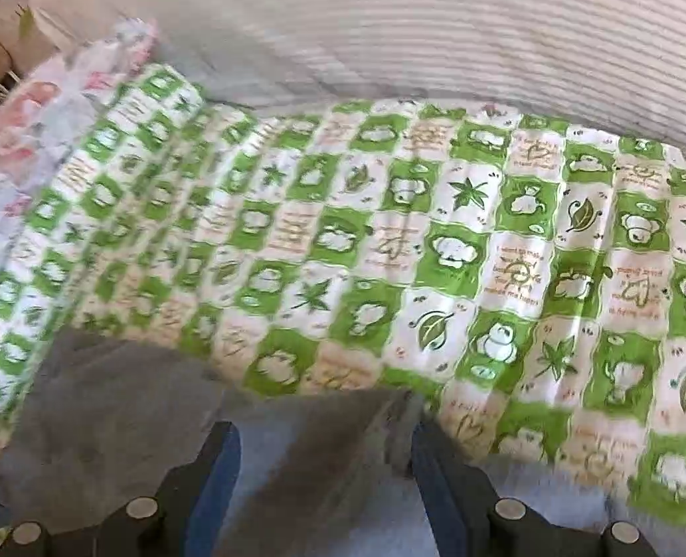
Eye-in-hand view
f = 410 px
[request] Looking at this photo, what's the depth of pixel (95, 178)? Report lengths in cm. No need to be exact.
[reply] about 35 cm
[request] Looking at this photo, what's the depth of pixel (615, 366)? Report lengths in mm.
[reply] about 169 mm
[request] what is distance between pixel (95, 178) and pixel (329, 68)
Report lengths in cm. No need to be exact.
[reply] about 26 cm
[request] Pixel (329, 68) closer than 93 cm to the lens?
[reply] yes
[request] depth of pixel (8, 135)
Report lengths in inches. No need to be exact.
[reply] about 11 in
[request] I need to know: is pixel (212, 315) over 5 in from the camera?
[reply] yes
